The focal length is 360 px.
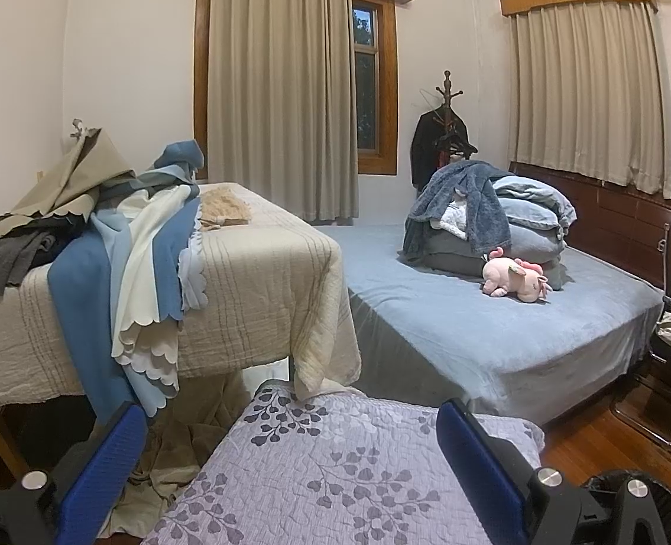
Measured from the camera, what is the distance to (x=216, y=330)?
27.02 inches

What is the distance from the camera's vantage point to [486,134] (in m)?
3.031

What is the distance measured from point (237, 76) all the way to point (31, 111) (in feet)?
4.606

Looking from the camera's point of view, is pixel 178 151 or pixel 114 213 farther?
pixel 178 151

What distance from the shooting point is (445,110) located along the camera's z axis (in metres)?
2.816

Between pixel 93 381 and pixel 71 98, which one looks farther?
pixel 71 98

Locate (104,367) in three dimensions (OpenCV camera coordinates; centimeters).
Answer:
(-40.7, 16.6, 53.2)

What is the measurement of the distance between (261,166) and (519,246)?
182.5cm

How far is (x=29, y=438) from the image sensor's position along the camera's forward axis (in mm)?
914

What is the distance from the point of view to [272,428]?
2.030ft

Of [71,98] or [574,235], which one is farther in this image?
[574,235]

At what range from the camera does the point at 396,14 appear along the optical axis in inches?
100.10

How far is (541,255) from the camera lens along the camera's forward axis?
1.477 m

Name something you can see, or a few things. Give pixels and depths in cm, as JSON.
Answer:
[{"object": "purple leaf-patterned quilt", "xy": [321, 515], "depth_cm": 44.4}, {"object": "beige-covered table", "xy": [231, 298], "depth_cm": 67.7}]

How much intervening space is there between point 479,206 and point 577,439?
112.1 cm

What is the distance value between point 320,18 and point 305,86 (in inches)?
23.51

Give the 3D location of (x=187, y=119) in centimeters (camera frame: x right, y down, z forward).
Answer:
(-101.2, -111.3, 225.9)

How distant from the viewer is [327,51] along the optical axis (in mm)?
2398
